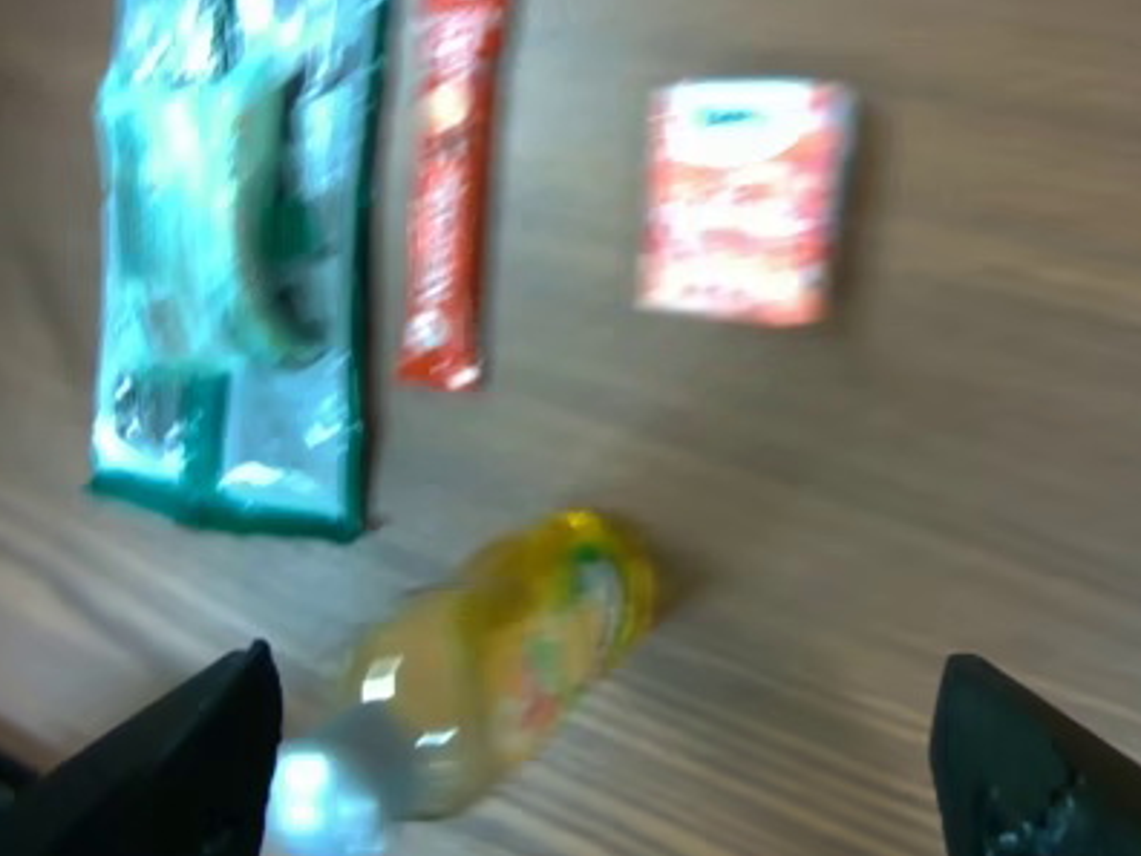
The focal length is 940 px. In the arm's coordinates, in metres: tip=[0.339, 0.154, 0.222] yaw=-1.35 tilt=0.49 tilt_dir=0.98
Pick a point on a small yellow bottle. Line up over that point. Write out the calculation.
Small yellow bottle: at (476, 664)
Spot straight below the gripper: (848, 404)
Error right in the image ~ -0.081 m
Error up in the image ~ -0.058 m
Image right, in the arm's axes = (cos(yaw), sin(yaw)) = (cos(-1.35), sin(-1.35)) = (0.219, -0.976)
Image up, in the arm's axes = (-sin(yaw), cos(yaw)) = (0.976, 0.219)
Move = error right * image right + error up * image up = -0.081 * (0.219, -0.976) + (-0.058) * (0.976, 0.219) = (-0.074, 0.066) m
Goal = tip + move = (0.339, 0.154) + (-0.074, 0.066) = (0.265, 0.220) m
Distance to move = sqrt((-0.074)**2 + 0.066**2) = 0.099 m
Already lined up (within 0.02 m)? 0.099 >= 0.02, so no
